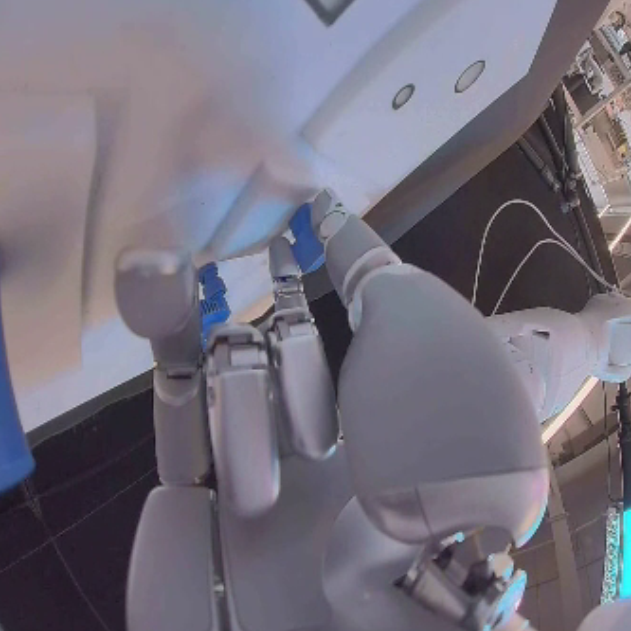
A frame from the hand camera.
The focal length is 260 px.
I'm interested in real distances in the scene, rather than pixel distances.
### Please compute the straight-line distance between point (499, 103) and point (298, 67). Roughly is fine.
23 centimeters.

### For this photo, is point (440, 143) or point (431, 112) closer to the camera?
Point (431, 112).

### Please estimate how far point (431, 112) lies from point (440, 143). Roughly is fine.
7 centimeters.

